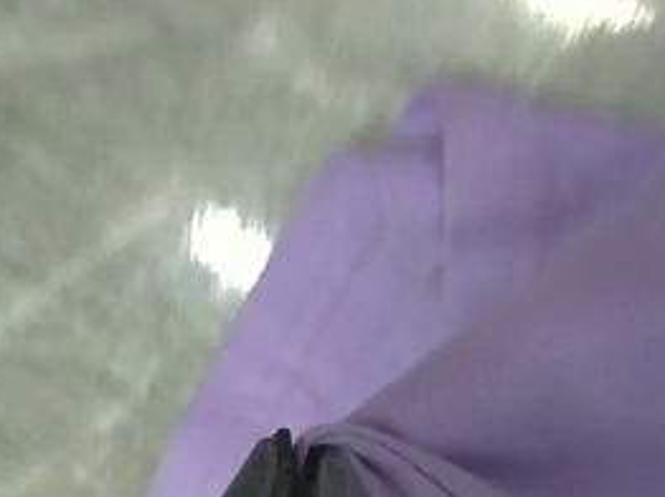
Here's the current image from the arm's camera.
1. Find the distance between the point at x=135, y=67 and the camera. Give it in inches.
9 inches
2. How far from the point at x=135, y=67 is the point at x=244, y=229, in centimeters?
4 centimeters
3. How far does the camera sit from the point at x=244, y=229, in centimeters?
23 centimeters
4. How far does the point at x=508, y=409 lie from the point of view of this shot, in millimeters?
209 millimeters
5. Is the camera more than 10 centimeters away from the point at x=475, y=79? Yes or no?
yes
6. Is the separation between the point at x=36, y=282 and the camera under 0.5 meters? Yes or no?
yes
